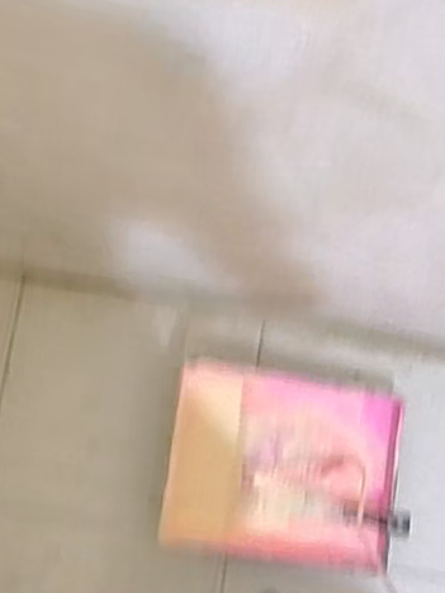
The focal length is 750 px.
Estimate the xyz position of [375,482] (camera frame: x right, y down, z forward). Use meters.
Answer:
(0.242, 0.293, 1.163)

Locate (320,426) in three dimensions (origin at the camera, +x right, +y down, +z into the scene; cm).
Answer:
(15.5, 20.8, 118.2)

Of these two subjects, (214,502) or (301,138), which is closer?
(301,138)

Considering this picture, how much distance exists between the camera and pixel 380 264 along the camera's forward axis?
1238 mm

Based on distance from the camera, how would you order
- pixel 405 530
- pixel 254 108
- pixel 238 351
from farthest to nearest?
pixel 238 351 → pixel 405 530 → pixel 254 108

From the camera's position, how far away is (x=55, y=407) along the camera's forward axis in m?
1.25

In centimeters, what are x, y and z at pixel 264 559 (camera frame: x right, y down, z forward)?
(6.6, 41.7, 115.8)

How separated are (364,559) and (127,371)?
1.595ft

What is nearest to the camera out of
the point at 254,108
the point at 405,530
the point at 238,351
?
the point at 254,108

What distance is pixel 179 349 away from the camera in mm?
1244

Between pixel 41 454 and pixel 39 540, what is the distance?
0.461 ft

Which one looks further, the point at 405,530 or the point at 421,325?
the point at 421,325

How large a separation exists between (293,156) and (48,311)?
0.71m

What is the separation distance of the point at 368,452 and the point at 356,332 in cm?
20.9

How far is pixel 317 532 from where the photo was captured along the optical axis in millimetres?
1156

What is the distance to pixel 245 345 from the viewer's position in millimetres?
1251

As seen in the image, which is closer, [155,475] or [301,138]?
[301,138]

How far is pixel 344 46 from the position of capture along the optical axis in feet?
1.59

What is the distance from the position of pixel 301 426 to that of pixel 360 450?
10.1 centimetres

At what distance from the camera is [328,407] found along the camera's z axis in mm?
1183

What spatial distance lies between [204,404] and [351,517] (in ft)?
0.95

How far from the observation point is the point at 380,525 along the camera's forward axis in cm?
114.2

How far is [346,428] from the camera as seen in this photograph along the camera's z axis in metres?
1.17
